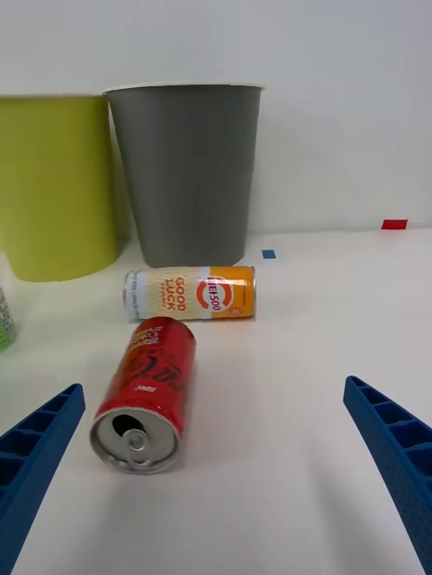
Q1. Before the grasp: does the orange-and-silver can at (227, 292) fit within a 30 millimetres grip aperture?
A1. nope

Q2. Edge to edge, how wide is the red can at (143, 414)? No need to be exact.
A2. The breadth of the red can at (143, 414) is about 47 millimetres.

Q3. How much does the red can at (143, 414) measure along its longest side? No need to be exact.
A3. The estimate for the length of the red can at (143, 414) is 108 millimetres.

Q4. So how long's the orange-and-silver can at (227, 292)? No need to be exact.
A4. The physical length of the orange-and-silver can at (227, 292) comes to roughly 130 millimetres.

